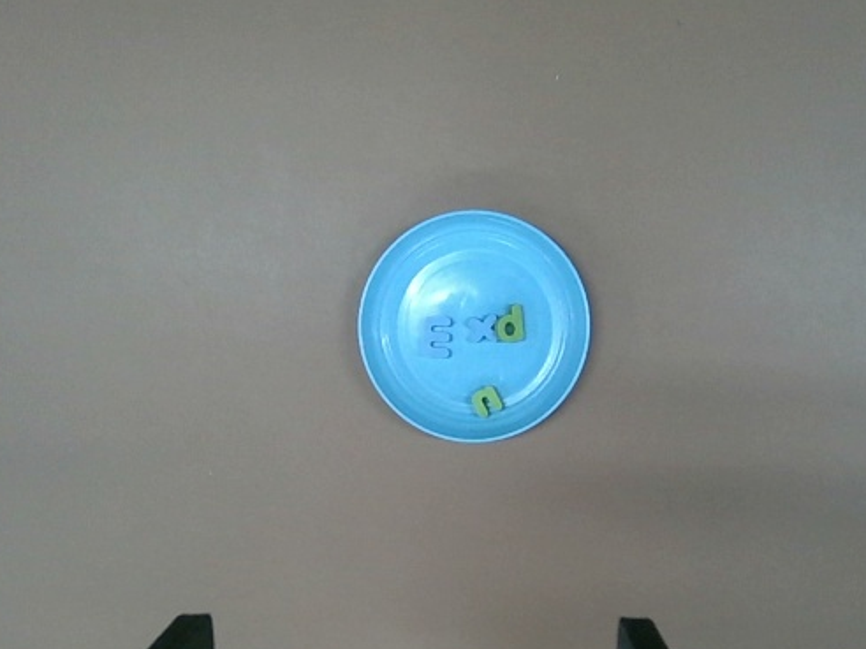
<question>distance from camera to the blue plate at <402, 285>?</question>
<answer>It's 0.597 metres away.</answer>
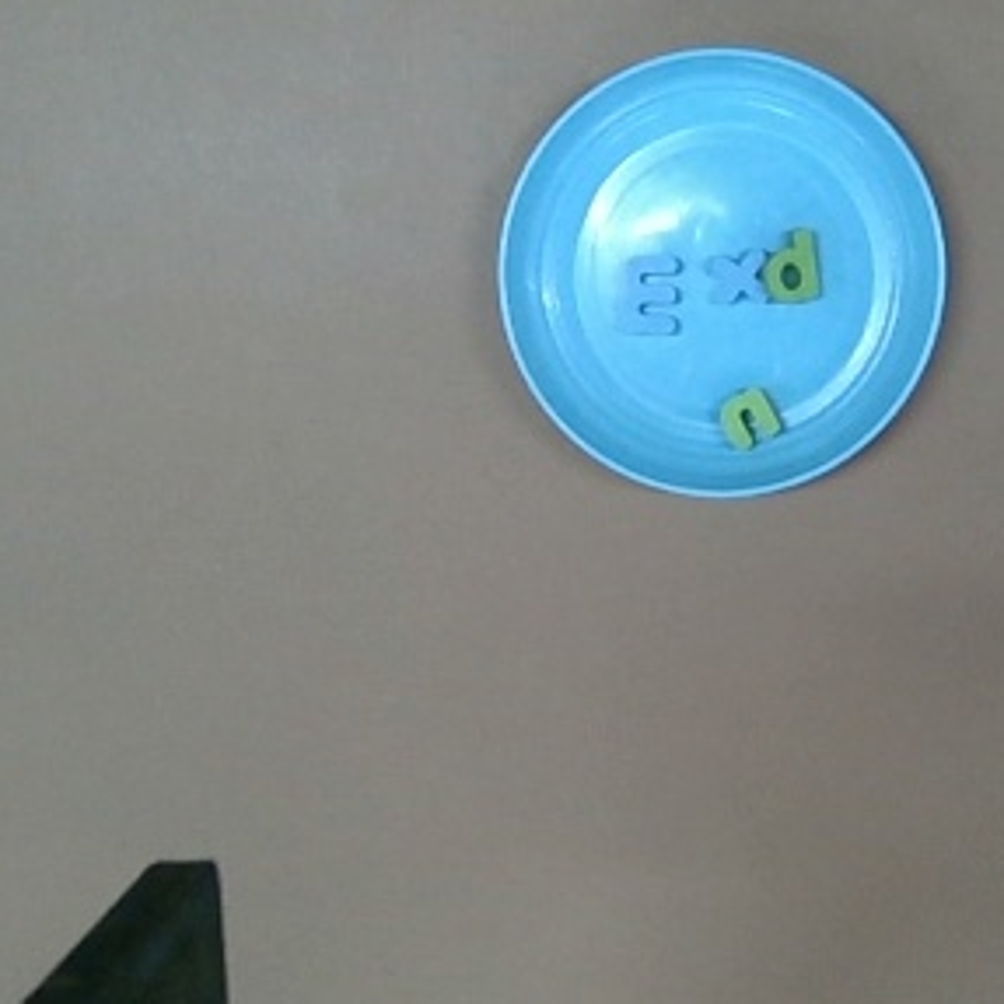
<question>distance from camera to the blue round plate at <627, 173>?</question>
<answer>It's 0.616 metres away.</answer>
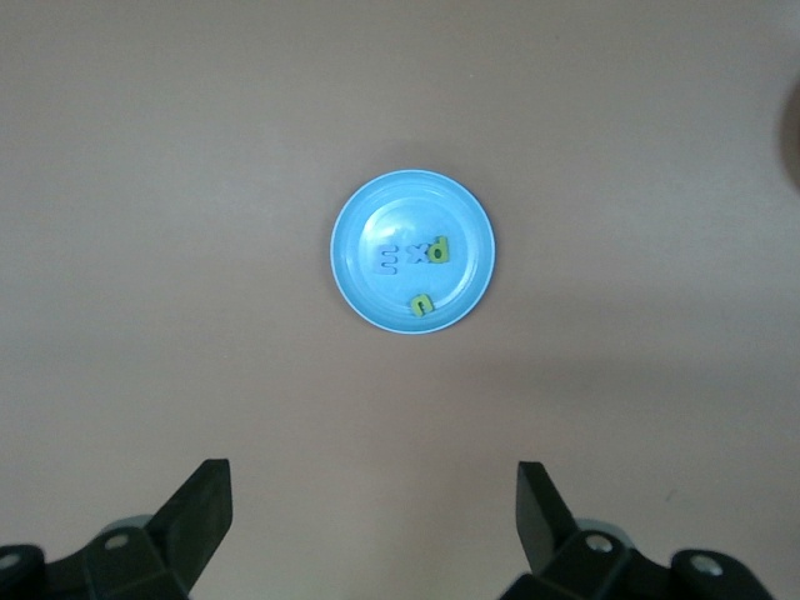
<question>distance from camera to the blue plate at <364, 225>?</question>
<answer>It's 0.601 metres away.</answer>
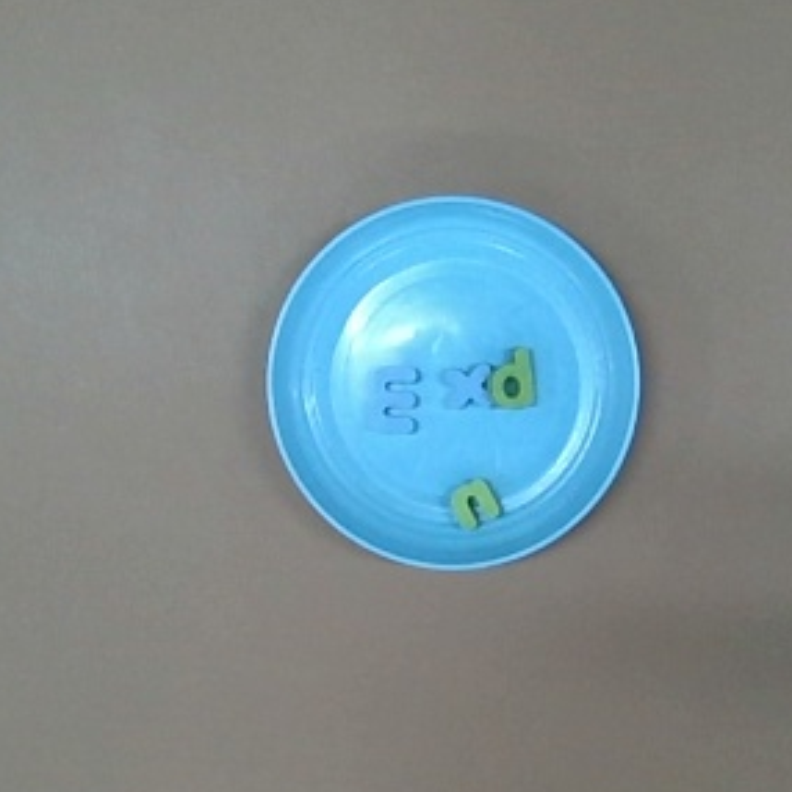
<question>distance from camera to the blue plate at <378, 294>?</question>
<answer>It's 0.583 metres away.</answer>
